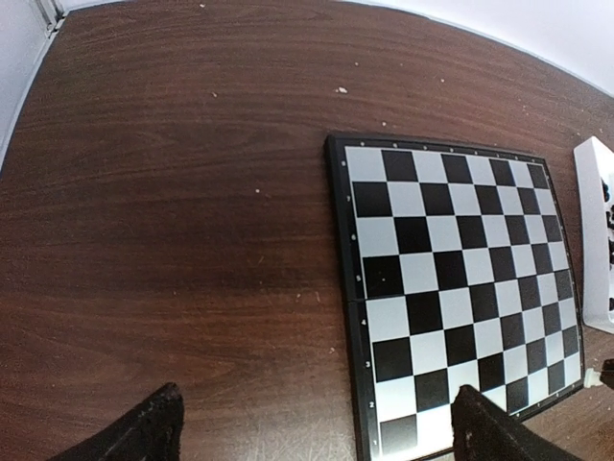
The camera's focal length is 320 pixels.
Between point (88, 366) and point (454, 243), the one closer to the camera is point (88, 366).
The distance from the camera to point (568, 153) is 366 mm.
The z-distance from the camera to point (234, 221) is 251 mm.
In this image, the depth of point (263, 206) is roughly 258 mm.
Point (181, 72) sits 280 mm from the camera.
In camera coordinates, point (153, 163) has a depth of 250 mm.
